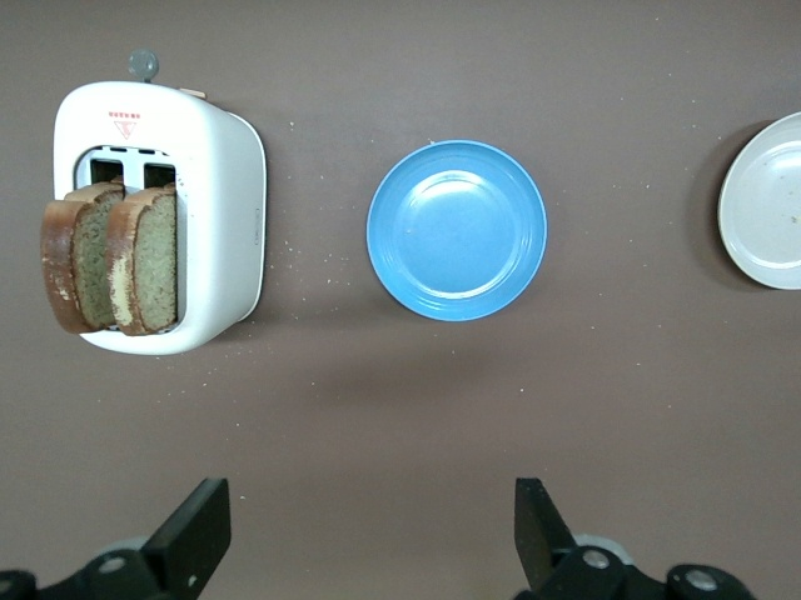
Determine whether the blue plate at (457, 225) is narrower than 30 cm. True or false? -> true
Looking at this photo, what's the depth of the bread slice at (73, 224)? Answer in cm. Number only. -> 32.4
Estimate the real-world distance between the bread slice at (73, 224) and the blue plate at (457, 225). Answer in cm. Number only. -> 36.2
